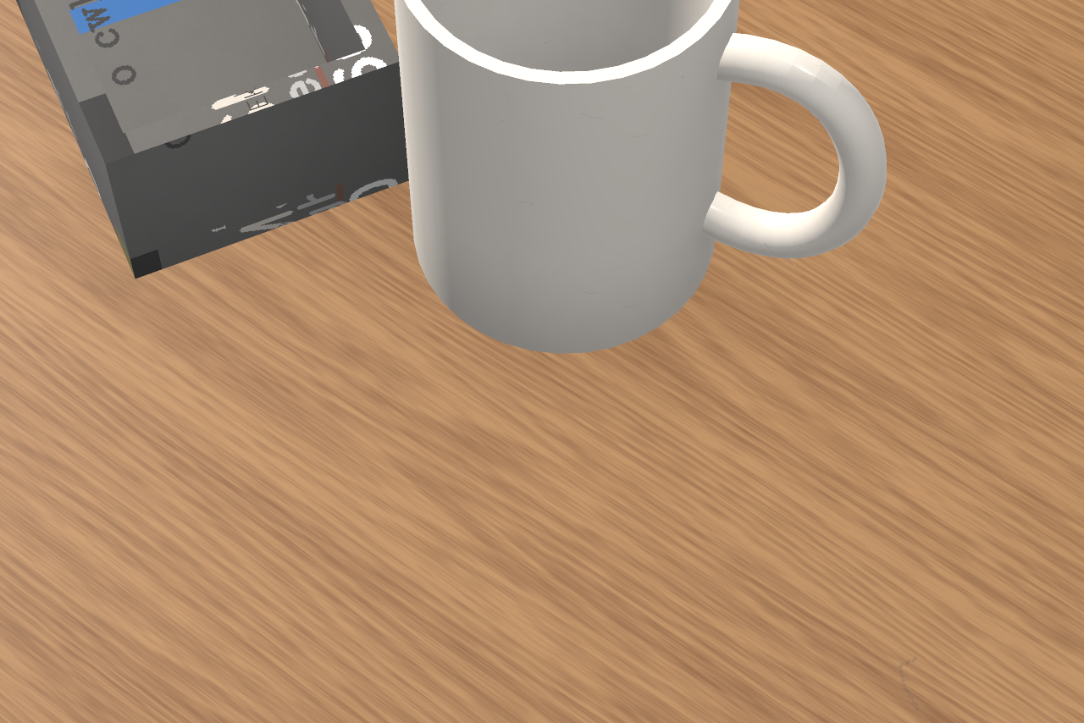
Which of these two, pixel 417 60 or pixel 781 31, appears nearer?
pixel 417 60

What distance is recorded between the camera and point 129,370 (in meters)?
0.556

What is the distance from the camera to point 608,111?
48.2 cm

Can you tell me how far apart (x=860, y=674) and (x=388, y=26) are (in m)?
0.202

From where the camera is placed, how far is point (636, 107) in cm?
48.4

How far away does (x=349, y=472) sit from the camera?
21.36 inches

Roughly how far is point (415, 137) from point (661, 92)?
0.063 m

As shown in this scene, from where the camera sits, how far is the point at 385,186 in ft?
1.907

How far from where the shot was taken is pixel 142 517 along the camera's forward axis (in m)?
0.537

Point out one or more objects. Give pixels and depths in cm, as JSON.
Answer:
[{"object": "mug", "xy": [600, 159], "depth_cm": 49.6}]

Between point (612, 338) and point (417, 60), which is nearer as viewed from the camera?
point (417, 60)

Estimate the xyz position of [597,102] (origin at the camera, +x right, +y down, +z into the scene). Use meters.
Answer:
(0.011, -0.050, 0.479)

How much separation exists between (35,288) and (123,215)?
35mm

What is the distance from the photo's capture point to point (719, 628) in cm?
52.3

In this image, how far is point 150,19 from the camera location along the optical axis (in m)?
0.605

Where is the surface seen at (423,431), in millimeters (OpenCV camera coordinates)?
(-26, 16, 548)

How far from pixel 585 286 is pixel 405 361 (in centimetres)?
4.9
